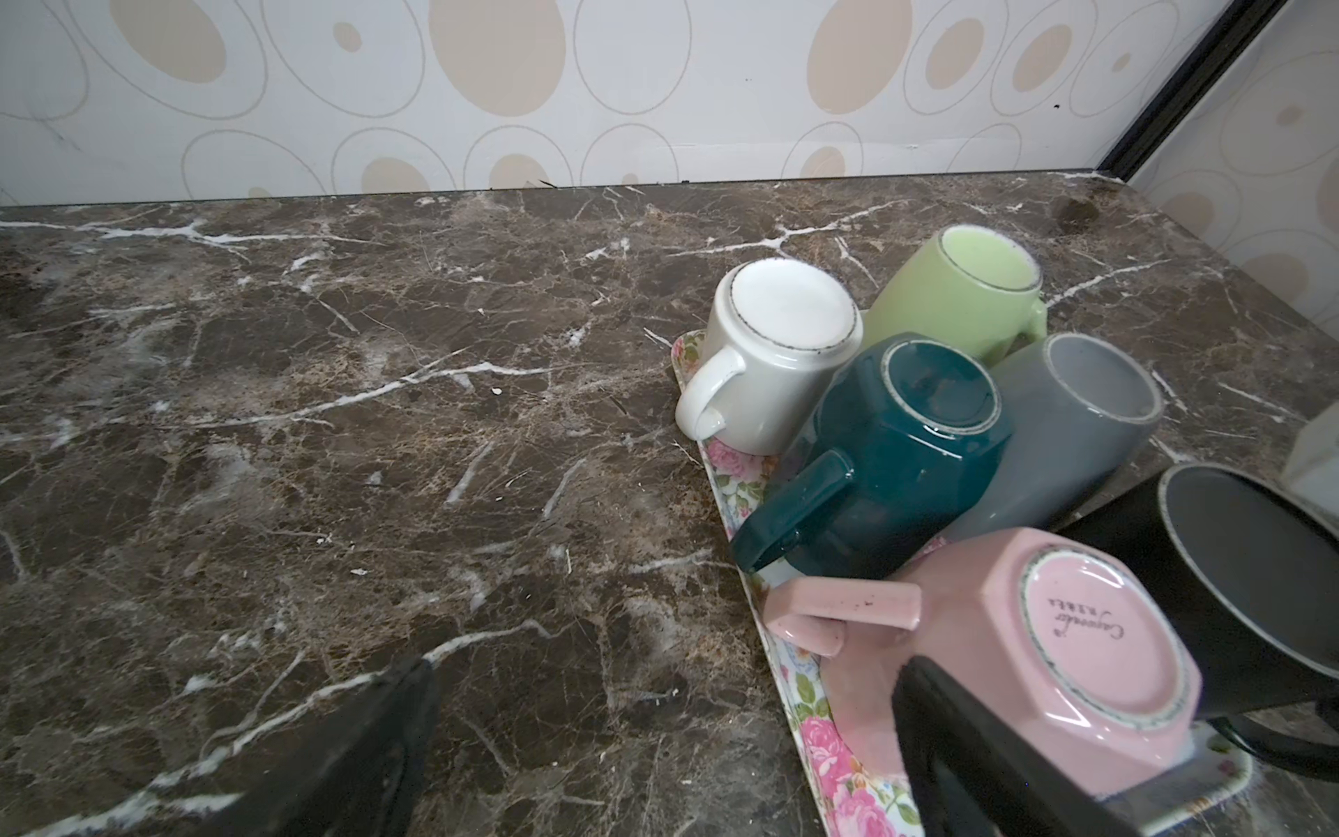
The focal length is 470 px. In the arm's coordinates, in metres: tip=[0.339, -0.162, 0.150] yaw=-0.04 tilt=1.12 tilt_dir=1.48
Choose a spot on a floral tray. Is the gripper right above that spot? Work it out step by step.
Floral tray: at (867, 806)
Going straight down, the gripper lands at: (624, 753)
Gap right in the image ≈ 0.106 m
Gap up in the image ≈ -0.019 m
Image right, in the arm's axes = (cos(yaw), sin(yaw)) = (cos(-0.04), sin(-0.04)) = (0.999, -0.040)
Image up, in the arm's axes = (-sin(yaw), cos(yaw)) = (0.040, 0.999)
Move = gap right · image right + gap up · image up = 0.106 · (0.999, -0.040) + (-0.019) · (0.040, 0.999) = (0.105, -0.023) m
Target = tip + move = (0.339, -0.162) + (0.105, -0.023) = (0.444, -0.185) m
Length of the move = √(0.105² + (-0.023)²) = 0.107 m
Lined up (within 0.02 m)? 0.107 ≥ 0.02, so no
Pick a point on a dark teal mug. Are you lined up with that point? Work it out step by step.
Dark teal mug: at (899, 448)
Going straight down, the gripper lands at: (624, 753)
Gap right in the image ≈ 0.095 m
Gap up in the image ≈ 0.082 m
Image right, in the arm's axes = (cos(yaw), sin(yaw)) = (cos(-0.04), sin(-0.04)) = (0.999, -0.040)
Image up, in the arm's axes = (-sin(yaw), cos(yaw)) = (0.040, 0.999)
Move = gap right · image right + gap up · image up = 0.095 · (0.999, -0.040) + 0.082 · (0.040, 0.999) = (0.098, 0.078) m
Target = tip + move = (0.339, -0.162) + (0.098, 0.078) = (0.437, -0.084) m
Length of the move = √(0.098² + 0.078²) = 0.125 m
Lined up (within 0.02 m)? 0.125 ≥ 0.02, so no
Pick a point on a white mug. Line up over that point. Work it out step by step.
White mug: at (783, 326)
Going straight down, the gripper lands at: (624, 753)
Gap right in the image ≈ 0.069 m
Gap up in the image ≈ 0.166 m
Image right, in the arm's axes = (cos(yaw), sin(yaw)) = (cos(-0.04), sin(-0.04)) = (0.999, -0.040)
Image up, in the arm's axes = (-sin(yaw), cos(yaw)) = (0.040, 0.999)
Move = gap right · image right + gap up · image up = 0.069 · (0.999, -0.040) + 0.166 · (0.040, 0.999) = (0.076, 0.163) m
Target = tip + move = (0.339, -0.162) + (0.076, 0.163) = (0.415, 0.001) m
Length of the move = √(0.076² + 0.163²) = 0.180 m
Lined up before the move (within 0.02 m)? 0.180 ≥ 0.02, so no
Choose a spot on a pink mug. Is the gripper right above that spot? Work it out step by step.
Pink mug: at (1034, 617)
Going straight down, the gripper lands at: (624, 753)
Gap right in the image ≈ 0.116 m
Gap up in the image ≈ 0.024 m
Image right, in the arm's axes = (cos(yaw), sin(yaw)) = (cos(-0.04), sin(-0.04)) = (0.999, -0.040)
Image up, in the arm's axes = (-sin(yaw), cos(yaw)) = (0.040, 0.999)
Move = gap right · image right + gap up · image up = 0.116 · (0.999, -0.040) + 0.024 · (0.040, 0.999) = (0.117, 0.019) m
Target = tip + move = (0.339, -0.162) + (0.117, 0.019) = (0.456, -0.143) m
Length of the move = √(0.117² + 0.019²) = 0.119 m
Lined up (within 0.02 m)? 0.119 ≥ 0.02, so no
